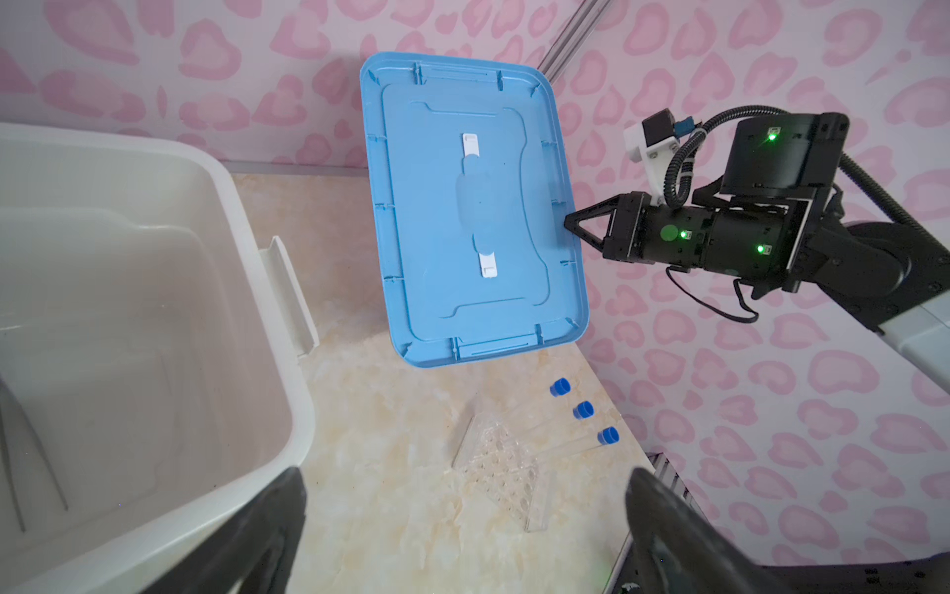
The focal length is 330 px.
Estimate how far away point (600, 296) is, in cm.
72.1
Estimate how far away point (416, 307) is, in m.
0.348
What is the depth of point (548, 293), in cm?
41.0
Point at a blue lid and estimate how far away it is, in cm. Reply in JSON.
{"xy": [470, 184], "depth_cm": 39.3}
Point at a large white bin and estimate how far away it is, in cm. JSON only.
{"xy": [150, 347], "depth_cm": 31.0}
